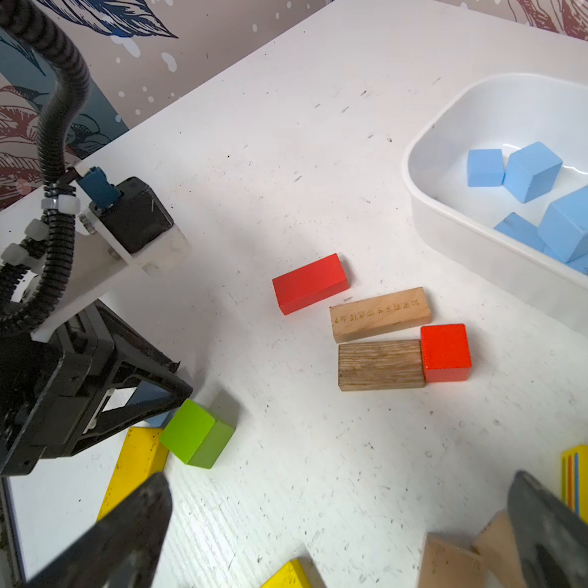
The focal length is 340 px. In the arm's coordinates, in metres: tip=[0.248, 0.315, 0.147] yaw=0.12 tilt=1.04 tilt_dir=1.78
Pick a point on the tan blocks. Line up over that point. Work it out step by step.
Tan blocks: pixel (449, 572)
Spot straight below the gripper: (373, 511)
Offset right in the picture ≈ 0.038 m
Offset up in the picture ≈ -0.025 m
Picture right, in the arm's axes = (cos(yaw), sin(yaw)) = (cos(0.12), sin(0.12)) = (0.993, 0.120)
Picture up, in the arm's axes = (-sin(yaw), cos(yaw)) = (-0.120, 0.993)
Move = offset right × picture right + offset up × picture up = 0.038 × (0.993, 0.120) + (-0.025) × (-0.120, 0.993) = (0.041, -0.020) m
New position = tip + move = (0.248, 0.315) + (0.041, -0.020) = (0.289, 0.295) m
Length of the move = √(0.041² + (-0.020)²) = 0.046 m
Lined up already (within 0.02 m)? 0.046 ≥ 0.02, so no
